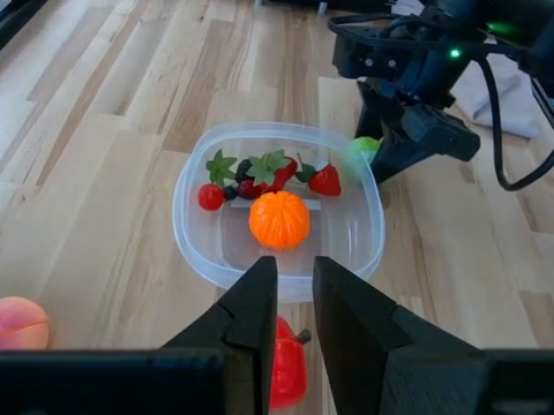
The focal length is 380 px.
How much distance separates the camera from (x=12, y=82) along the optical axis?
0.43m

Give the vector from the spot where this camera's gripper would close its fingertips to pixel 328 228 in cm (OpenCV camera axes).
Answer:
(4.1, 0.0, 24.9)

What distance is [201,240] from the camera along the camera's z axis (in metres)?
0.33

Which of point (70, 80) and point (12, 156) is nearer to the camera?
point (12, 156)

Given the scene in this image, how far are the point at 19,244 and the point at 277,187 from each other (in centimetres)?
22.9

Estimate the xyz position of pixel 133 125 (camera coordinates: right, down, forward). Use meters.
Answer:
(-0.160, -0.091, 0.411)

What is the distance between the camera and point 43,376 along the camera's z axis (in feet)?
0.11

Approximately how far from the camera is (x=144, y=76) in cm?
46.4

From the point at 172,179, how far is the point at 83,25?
1.045 feet

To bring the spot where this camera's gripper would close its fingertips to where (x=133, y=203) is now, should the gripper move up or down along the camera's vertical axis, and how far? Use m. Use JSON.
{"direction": "up", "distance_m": 0.024}

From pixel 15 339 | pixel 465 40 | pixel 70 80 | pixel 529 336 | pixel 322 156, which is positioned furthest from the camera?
pixel 70 80

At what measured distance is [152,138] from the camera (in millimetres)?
402

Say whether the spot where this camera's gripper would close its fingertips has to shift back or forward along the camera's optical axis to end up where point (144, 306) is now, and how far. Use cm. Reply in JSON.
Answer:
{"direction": "forward", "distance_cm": 18.2}

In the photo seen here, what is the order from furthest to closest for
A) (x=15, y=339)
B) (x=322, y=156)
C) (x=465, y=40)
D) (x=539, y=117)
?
1. (x=539, y=117)
2. (x=322, y=156)
3. (x=465, y=40)
4. (x=15, y=339)

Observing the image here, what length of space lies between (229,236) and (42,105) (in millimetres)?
272

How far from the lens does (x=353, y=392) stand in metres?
0.07

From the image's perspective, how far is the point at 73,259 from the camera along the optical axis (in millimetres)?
306

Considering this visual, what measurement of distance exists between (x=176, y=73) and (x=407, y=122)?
312 millimetres

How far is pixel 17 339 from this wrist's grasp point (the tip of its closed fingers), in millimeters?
222

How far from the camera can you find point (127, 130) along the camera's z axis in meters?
0.41

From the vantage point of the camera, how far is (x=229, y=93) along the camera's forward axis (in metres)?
0.46

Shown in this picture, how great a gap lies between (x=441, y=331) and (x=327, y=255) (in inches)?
10.87

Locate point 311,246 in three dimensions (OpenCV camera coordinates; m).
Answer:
(0.031, 0.036, 0.344)

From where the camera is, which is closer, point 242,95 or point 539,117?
point 242,95

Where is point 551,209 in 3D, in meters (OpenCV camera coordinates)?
(0.299, 0.002, 0.413)

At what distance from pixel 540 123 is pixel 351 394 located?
570mm

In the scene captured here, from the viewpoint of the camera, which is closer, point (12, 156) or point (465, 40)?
point (465, 40)
